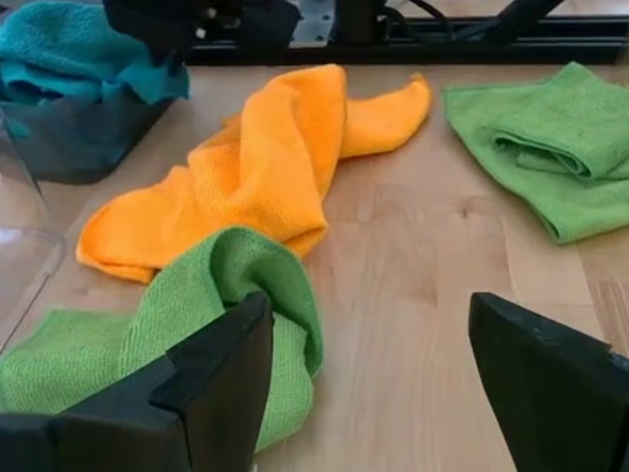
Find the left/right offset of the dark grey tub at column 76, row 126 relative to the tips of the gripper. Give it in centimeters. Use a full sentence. I need to move sideways to line up with the dark grey tub at column 76, row 126, and the move is 20.5 cm to the left.
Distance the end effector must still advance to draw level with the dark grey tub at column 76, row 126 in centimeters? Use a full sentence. Along the gripper's pointing direction, the dark grey tub at column 76, row 126 lies ahead of the fingertips by 27.3 cm.
